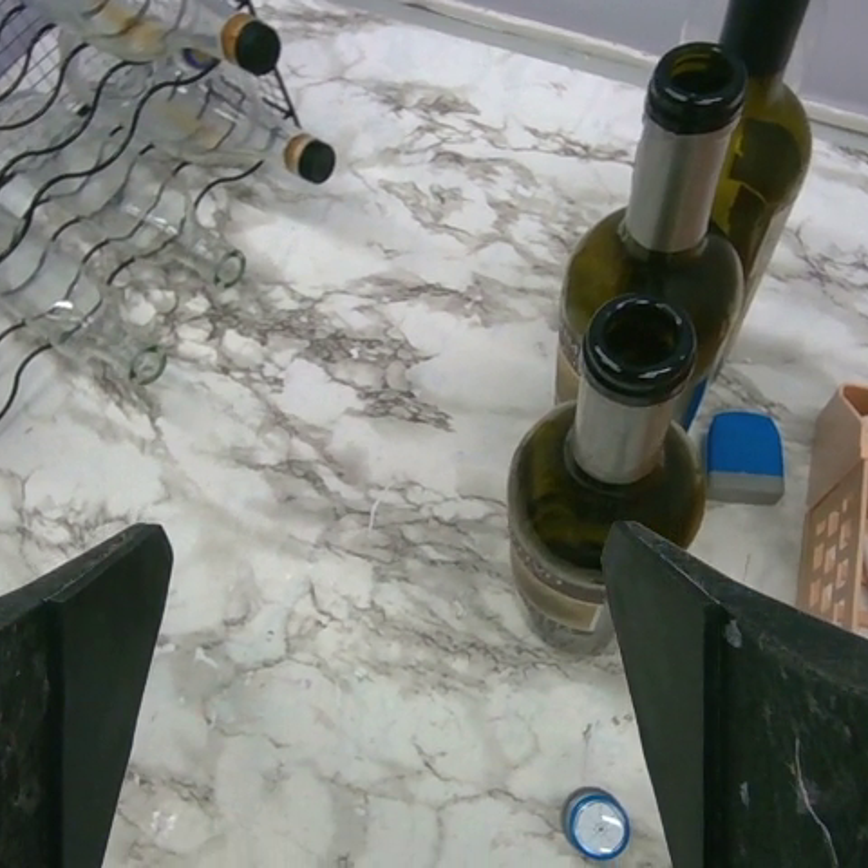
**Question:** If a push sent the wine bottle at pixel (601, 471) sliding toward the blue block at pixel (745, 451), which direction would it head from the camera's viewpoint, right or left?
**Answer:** right

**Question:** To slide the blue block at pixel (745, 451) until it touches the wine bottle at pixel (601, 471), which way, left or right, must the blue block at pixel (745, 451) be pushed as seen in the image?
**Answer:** left

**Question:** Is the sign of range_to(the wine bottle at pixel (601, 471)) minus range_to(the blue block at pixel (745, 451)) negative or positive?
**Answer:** negative

